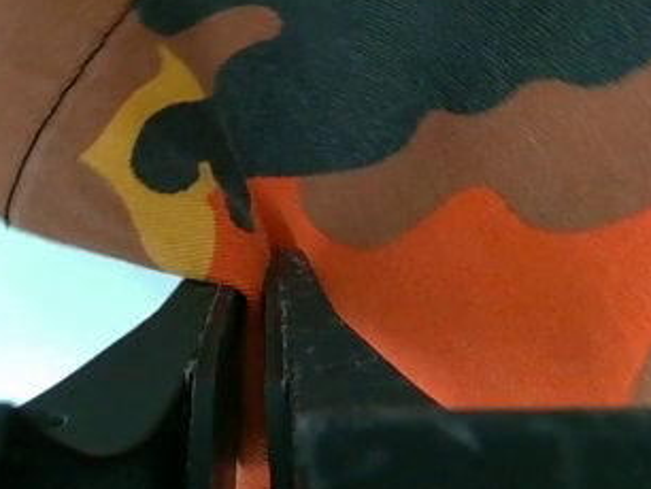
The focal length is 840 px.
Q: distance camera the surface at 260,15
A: Around 14.5 cm.
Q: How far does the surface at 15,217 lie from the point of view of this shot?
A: Around 14.5 cm.
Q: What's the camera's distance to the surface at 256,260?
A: Around 14.2 cm.
